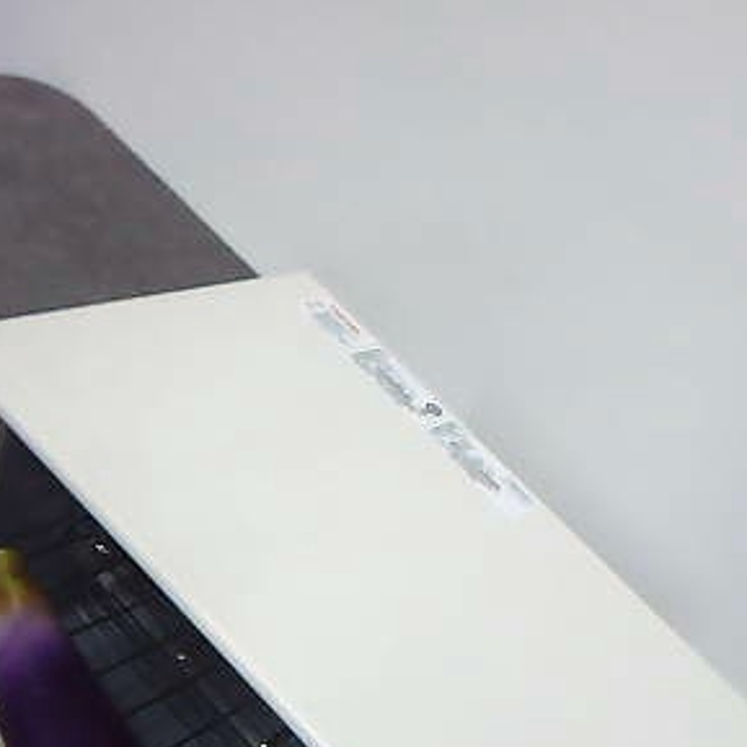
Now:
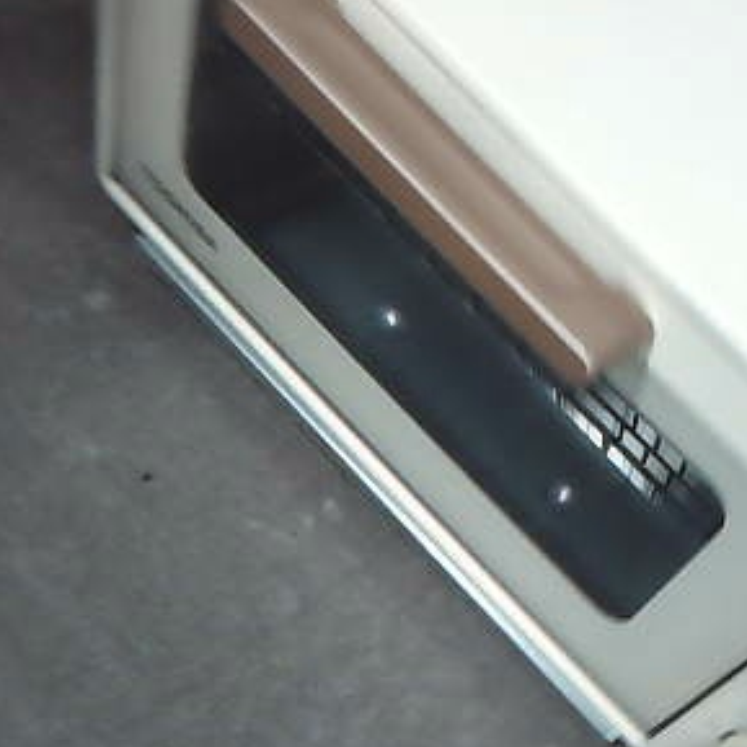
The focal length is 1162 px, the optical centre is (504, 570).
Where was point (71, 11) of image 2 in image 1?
out of view
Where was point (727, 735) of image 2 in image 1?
out of view
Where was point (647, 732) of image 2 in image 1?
out of view
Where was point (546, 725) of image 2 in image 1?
out of view
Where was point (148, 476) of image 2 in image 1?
out of view
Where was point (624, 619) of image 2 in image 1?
out of view
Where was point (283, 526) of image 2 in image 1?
out of view
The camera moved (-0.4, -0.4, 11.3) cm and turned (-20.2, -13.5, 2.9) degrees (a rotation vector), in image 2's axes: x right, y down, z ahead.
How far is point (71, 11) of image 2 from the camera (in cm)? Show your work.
Match in image 1: out of view, so can't triangulate
Depth ≈ 50.4 cm
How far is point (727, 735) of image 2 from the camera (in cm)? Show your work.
Match in image 1: out of view, so can't triangulate
Depth ≈ 36.0 cm
